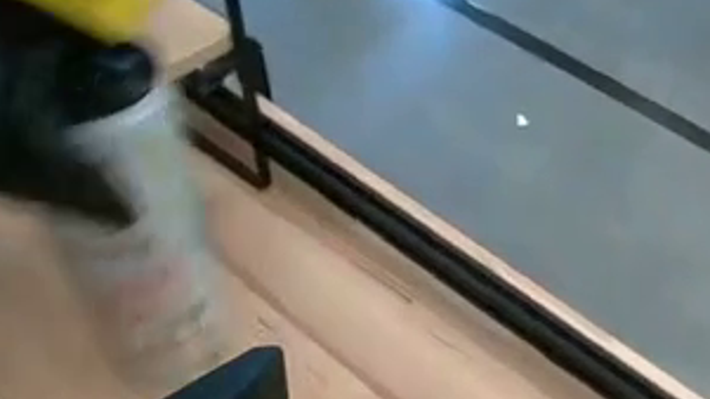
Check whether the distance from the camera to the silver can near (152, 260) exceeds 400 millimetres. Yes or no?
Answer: No.
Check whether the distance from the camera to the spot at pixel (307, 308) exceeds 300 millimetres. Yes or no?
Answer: Yes.
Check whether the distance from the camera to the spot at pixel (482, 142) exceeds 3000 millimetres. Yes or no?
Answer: No.
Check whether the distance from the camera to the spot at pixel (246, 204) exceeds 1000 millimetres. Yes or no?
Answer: No.
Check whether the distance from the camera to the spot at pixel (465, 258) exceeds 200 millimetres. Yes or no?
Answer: Yes.
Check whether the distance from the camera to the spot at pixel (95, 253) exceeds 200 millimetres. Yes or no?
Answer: Yes.
